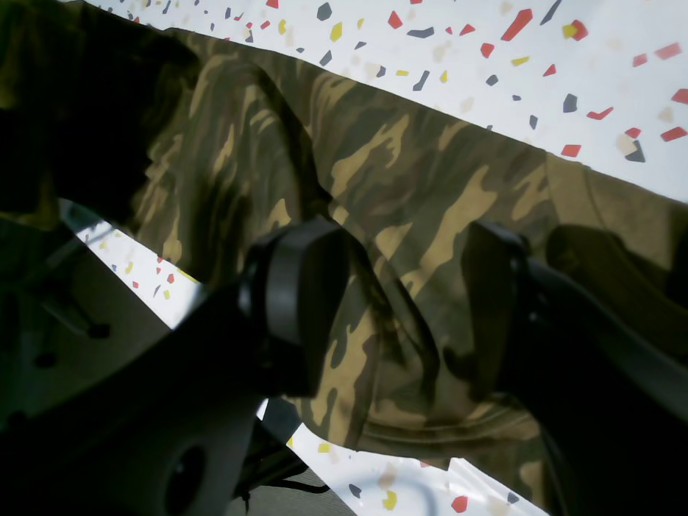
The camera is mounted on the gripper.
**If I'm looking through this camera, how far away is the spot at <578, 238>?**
7.4 inches

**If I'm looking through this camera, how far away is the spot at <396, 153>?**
10.3 inches

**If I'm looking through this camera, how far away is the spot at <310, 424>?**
10.4 inches

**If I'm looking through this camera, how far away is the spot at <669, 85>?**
7.4 inches

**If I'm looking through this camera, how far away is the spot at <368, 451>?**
9.5 inches

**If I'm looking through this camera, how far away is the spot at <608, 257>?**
7.1 inches

